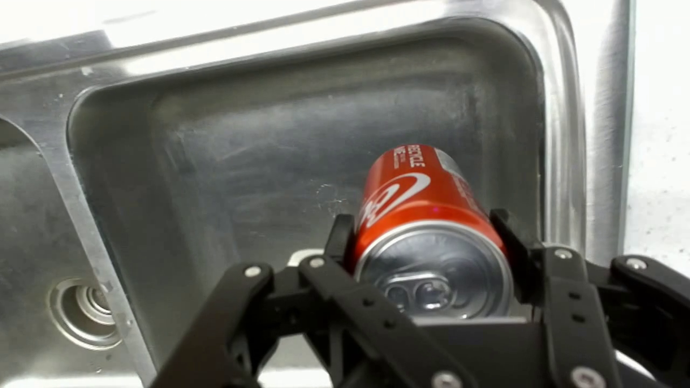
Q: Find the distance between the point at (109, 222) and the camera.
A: 34.4 centimetres.
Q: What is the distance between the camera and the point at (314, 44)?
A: Estimated at 26.4 centimetres.
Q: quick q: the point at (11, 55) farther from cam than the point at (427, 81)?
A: nope
